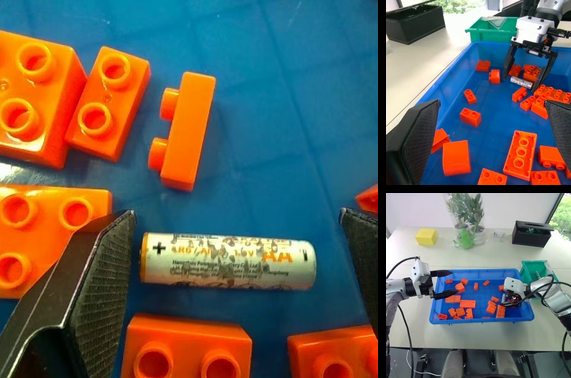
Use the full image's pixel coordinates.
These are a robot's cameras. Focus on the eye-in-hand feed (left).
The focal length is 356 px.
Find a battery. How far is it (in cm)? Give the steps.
Location: (227, 261)
Edges: (140, 257), (316, 265)
Apparent span = sqrt((316 - 140)**2 + (265 - 257)**2) = 176 px
Real span ~ 4.9 cm
Distance = focal length * real span / apparent span = 356 * 4.9 / 176 = 9.9 cm
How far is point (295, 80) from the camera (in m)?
0.12
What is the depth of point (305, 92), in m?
0.12
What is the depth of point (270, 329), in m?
0.11
